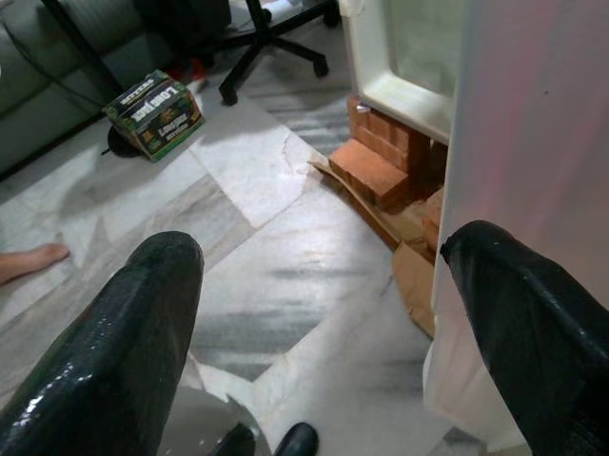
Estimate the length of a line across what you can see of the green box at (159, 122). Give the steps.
Real size ≈ 24.5 cm
Endpoints: (132, 86), (177, 145)
Size in the image = √((177 - 132)² + (145 - 86)²) = 74 px
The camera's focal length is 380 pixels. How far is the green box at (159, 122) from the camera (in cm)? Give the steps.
Depth = focal length × real size / size in the image = 380 × 24.5 / 74 = 125.8 cm
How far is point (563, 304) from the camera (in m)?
0.06
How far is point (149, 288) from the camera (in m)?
0.07
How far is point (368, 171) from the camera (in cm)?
96.5
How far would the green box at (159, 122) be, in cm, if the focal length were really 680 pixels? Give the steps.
Depth = focal length × real size / size in the image = 680 × 24.5 / 74 = 225.1 cm
